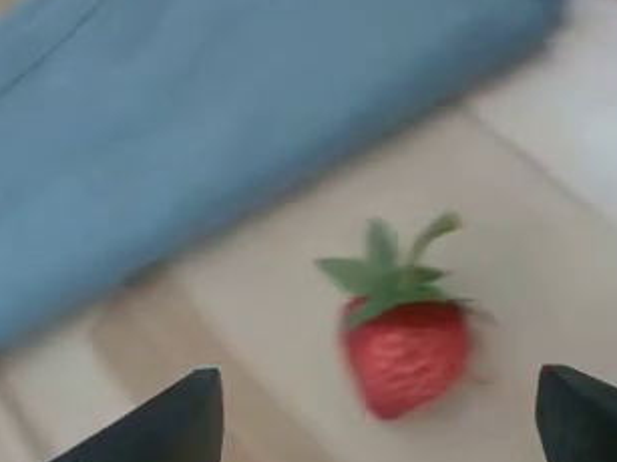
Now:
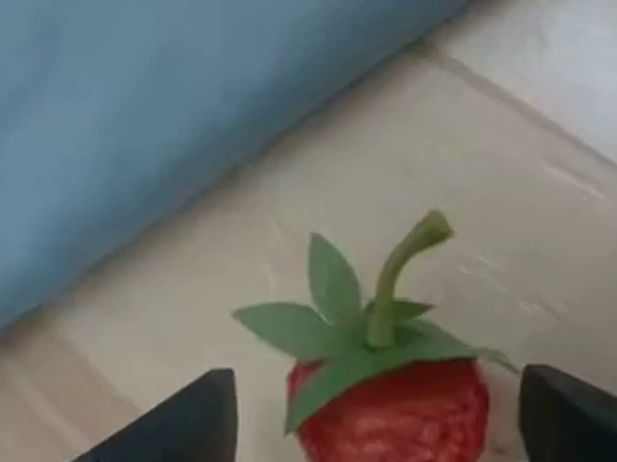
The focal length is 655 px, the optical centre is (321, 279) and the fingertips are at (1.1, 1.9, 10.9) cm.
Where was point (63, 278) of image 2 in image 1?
[180, 242]
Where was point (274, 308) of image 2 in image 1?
[342, 259]
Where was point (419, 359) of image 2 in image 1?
[429, 300]
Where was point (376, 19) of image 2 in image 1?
[425, 81]
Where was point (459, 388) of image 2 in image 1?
[450, 323]
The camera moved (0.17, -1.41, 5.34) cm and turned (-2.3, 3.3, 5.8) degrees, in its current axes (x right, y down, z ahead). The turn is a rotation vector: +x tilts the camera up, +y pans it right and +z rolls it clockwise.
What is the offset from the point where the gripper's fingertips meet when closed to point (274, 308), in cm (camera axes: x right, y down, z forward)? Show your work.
In image 1: (342, 259)
Lens distortion: small
Corrected for the turn = (342, 259) rotated by (2.3, -3.3, -5.8) degrees = (301, 233)
Shift in y = 233 - 308 = -75 px
Pixels from centre = 233 - 279 = -46 px
Depth = (focal length * move down - pixels from centre * move ahead) / shift = (655 * (-1.41) - (-46) * 5.34) / (-75) = (-923.55 - (-245.64)) / (-75) = -677.91 / (-75) = 9.0 cm
Right of the camera = (x - centre x) * depth / focal length = (274 - 321) * 9.0 / 655 = -0.6 cm
Down from the camera = (y - centre y) * depth / focal length = (308 - 279) * 9.0 / 655 = 0.4 cm
Offset = (right, down, depth) - fingertips = (-0.6, 0.4, 9.0) - (1.1, 1.9, 10.9) = (-1.7, -1.5, -1.9) cm
Between the fingers? no
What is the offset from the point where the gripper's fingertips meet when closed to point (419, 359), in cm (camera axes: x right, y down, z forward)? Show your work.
In image 1: (429, 300)
Lens distortion: small
Corrected for the turn = (429, 300) rotated by (2.3, -3.3, -5.8) degrees = (391, 265)
Shift in y = 265 - 359 = -94 px
Pixels from centre = 265 - 279 = -14 px
Depth = (focal length * move down - pixels from centre * move ahead) / shift = (655 * (-1.41) - (-14) * 5.34) / (-94) = (-923.55 - (-74.76)) / (-94) = -848.79 / (-94) = 9.0 cm
Right of the camera = (x - centre x) * depth / focal length = (419 - 321) * 9.0 / 655 = 1.3 cm
Down from the camera = (y - centre y) * depth / focal length = (359 - 279) * 9.0 / 655 = 1.1 cm
Offset = (right, down, depth) - fingertips = (1.3, 1.1, 9.0) - (1.1, 1.9, 10.9) = (0.2, -0.8, -1.9) cm
Between the fingers? maybe
